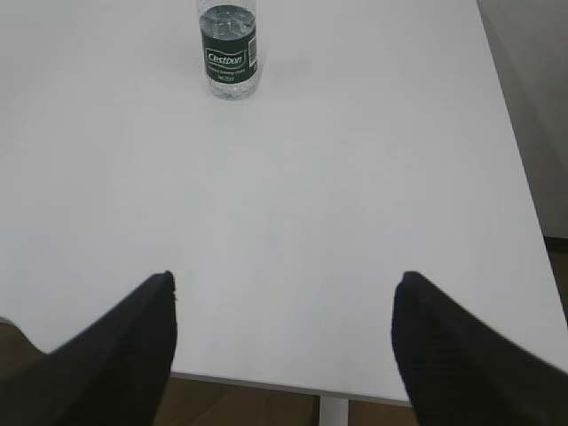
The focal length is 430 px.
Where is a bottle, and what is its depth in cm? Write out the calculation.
Pixel: (228, 49)
Edges: (202, 51), (257, 46)
Size in pixels = √((257 - 202)² + (51 - 46)²) = 55 px
True size ≈ 5.7 cm
Distance = focal length · true size / size in pixels = 430 · 5.7 / 55 = 44.6 cm
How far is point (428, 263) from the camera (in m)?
0.38
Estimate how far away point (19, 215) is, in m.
0.40
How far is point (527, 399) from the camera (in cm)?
6.4
